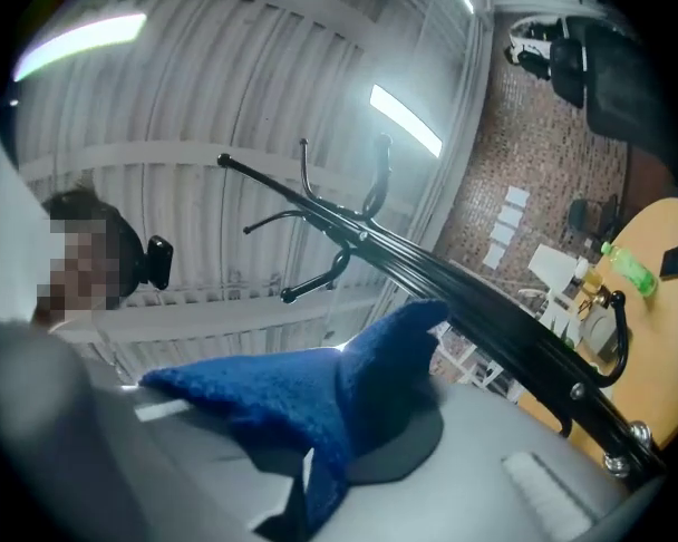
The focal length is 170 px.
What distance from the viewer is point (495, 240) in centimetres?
182.0

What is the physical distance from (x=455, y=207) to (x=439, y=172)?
0.61 m

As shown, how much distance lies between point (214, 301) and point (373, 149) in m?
2.72

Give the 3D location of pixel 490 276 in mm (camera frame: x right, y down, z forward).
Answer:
(2152, 66, 1905)

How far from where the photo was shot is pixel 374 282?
334.3 centimetres

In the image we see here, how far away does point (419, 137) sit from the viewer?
1349mm

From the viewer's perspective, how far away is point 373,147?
1816 mm

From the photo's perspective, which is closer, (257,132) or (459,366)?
(257,132)

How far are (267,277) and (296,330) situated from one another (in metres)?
1.25

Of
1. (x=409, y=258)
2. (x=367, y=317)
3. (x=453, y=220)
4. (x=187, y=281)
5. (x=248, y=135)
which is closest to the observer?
(x=409, y=258)

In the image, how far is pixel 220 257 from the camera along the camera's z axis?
159.4 cm

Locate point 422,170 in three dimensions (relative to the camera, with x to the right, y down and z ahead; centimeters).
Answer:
(137.7, -169.5, 239.3)

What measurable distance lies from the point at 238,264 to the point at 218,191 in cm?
81.2

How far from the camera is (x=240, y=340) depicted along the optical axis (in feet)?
7.42

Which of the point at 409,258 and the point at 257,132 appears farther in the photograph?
the point at 257,132

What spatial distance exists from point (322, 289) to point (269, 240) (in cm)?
120.0

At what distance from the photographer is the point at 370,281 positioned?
3.27 meters

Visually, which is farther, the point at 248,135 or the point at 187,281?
the point at 187,281

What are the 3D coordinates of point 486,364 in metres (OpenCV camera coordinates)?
(2.206, 1.397, 1.815)

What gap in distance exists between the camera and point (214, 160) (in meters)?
0.98

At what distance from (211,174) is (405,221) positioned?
9.428 ft

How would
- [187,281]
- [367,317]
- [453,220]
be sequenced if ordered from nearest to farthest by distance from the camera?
[187,281]
[453,220]
[367,317]

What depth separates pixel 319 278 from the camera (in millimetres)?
223
